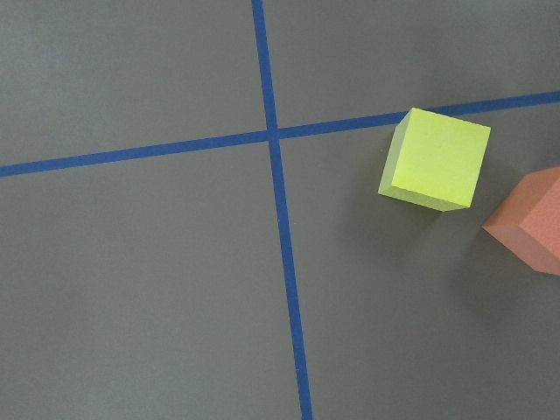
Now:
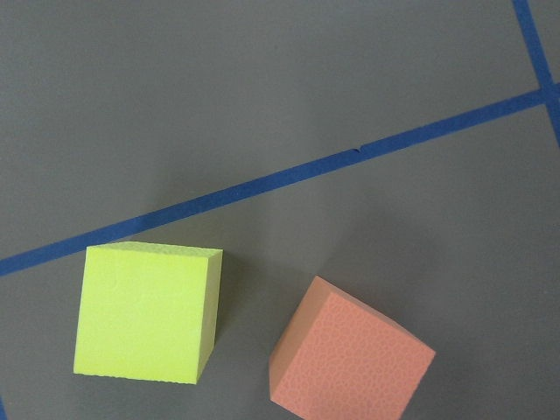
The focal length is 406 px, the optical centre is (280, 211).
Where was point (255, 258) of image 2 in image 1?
hidden
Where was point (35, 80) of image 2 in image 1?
out of view
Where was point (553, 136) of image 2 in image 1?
out of view
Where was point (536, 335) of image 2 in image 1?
out of view
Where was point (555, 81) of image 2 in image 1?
out of view
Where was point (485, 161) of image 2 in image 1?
out of view
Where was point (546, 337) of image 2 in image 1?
out of view
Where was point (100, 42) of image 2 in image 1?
out of view
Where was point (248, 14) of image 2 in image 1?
out of view
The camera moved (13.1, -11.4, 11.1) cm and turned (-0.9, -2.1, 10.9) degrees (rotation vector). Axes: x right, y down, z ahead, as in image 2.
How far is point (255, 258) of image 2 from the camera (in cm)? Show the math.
In image 1: hidden, so can't triangulate
Depth ≈ 26.1 cm
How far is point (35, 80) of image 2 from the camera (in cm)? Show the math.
In image 1: out of view, so can't triangulate
Depth ≈ 26.0 cm
